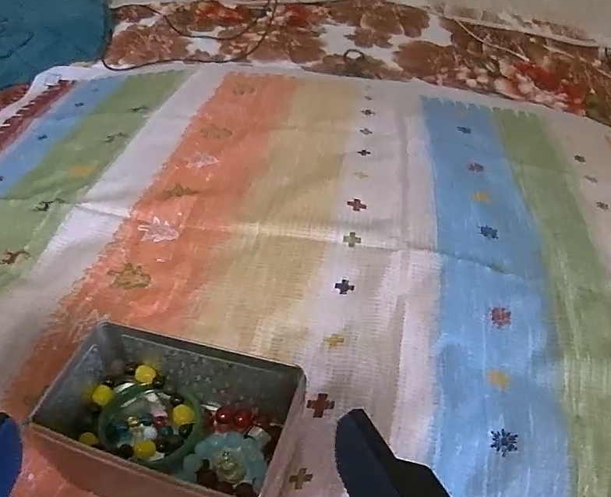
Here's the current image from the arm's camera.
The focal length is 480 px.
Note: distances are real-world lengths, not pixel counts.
Query: How far are the point at (319, 29) and the point at (266, 174) from each other? Round it. Tell me briefly.
Result: Looks like 52 centimeters.
Query: How far are the point at (327, 358) and the point at (555, 432) from each other? Round it. Tell me briefly.
Result: Looks like 19 centimeters.
Query: How far are the point at (248, 295) and the point at (570, 461) from each other? Round it. Tell me briefly.
Result: Looks like 29 centimeters.
Query: Okay, the point at (319, 29) versus the point at (555, 432): which one's closer to the camera? Answer in a sentence.
Result: The point at (555, 432) is nearer the lens.
Query: Estimate the distance between the camera and the point at (327, 358). Round it. Tell me briefly.
Result: Looks like 35 centimeters.
Query: The point at (248, 295) vs the point at (266, 174), which is nearer the lens? Answer in a sentence.
Result: It's the point at (248, 295).
Query: Which sits further from the lens, the point at (570, 461) or the point at (194, 159)? Tell me briefly.
Result: Farther: the point at (194, 159)
